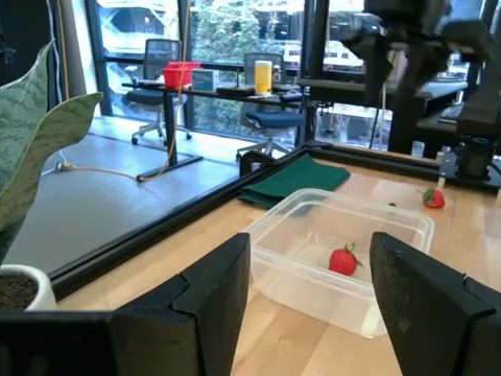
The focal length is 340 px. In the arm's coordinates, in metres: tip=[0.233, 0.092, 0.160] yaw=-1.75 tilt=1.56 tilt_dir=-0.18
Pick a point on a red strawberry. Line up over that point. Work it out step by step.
Red strawberry: pixel (344, 262)
Spot straight below the gripper: below the picture
Gap right in the picture ≈ 0.069 m
Gap up in the picture ≈ 0.231 m
Picture right, in the arm's axes = (cos(yaw), sin(yaw)) = (cos(-1.75), sin(-1.75)) = (-0.178, -0.984)
Picture up, in the arm's axes = (-sin(yaw), cos(yaw)) = (0.984, -0.178)
Move = gap right · picture right + gap up · picture up = 0.069 · (-0.178, -0.984) + 0.231 · (0.984, -0.178) = (0.215, -0.109) m
Goal = tip + move = (0.233, 0.092) + (0.215, -0.109) = (0.448, -0.017) m
Distance to move = √(0.215² + (-0.109)²) = 0.241 m
Lined up before moving (within 0.02 m)? 0.241 ≥ 0.02, so no
